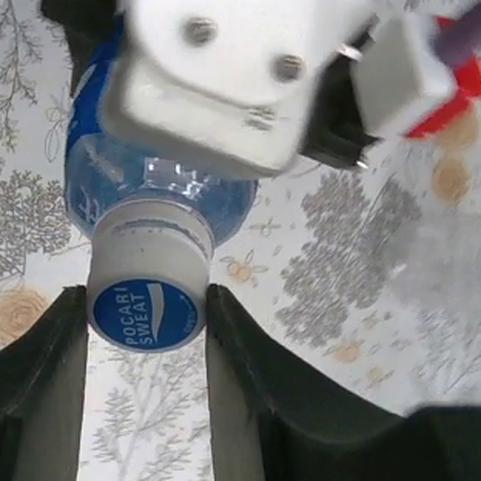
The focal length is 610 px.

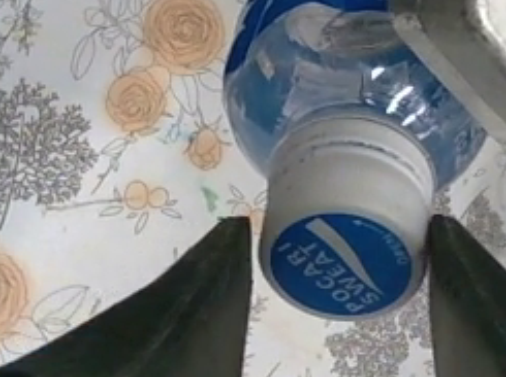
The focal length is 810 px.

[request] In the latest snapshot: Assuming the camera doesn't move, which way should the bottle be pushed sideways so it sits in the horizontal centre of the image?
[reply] left
